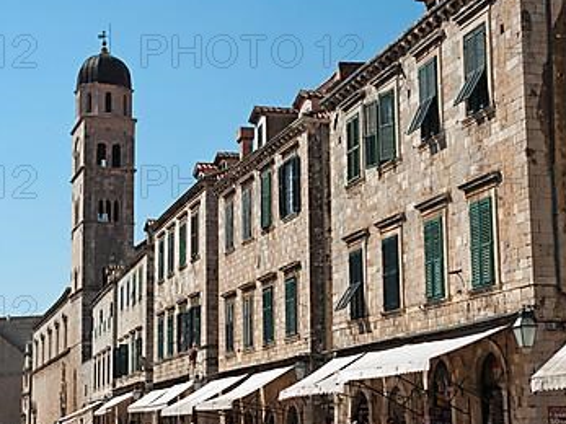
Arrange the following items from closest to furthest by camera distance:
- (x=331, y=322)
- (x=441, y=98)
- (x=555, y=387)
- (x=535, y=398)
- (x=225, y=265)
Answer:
(x=555, y=387) < (x=535, y=398) < (x=441, y=98) < (x=331, y=322) < (x=225, y=265)

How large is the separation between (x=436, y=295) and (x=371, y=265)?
4.21m

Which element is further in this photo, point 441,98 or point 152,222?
point 152,222

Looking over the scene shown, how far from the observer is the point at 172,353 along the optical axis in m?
51.0

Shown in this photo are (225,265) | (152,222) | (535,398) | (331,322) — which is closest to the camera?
(535,398)

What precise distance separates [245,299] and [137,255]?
2051cm

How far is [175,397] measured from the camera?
43266 millimetres

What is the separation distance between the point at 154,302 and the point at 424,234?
31789 millimetres

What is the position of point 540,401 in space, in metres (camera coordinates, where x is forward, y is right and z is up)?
(21.75, 4.77, -3.52)

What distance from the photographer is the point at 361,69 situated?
29.8 m

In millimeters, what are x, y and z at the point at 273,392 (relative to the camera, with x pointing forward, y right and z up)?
(35509, -294, -5430)

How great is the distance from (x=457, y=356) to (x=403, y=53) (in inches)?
295

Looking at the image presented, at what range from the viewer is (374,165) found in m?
29.2

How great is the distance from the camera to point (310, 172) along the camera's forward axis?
34164 mm

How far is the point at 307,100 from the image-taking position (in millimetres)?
36818

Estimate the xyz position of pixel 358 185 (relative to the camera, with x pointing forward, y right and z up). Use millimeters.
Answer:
(30407, 1934, 693)

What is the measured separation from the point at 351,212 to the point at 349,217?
154 millimetres

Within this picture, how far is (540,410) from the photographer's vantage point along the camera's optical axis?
2172 cm

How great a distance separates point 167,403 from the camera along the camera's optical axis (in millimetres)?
43612

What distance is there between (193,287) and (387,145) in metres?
20.6

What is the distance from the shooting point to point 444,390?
83.3ft

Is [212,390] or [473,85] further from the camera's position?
[212,390]

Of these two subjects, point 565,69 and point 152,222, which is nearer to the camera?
point 565,69
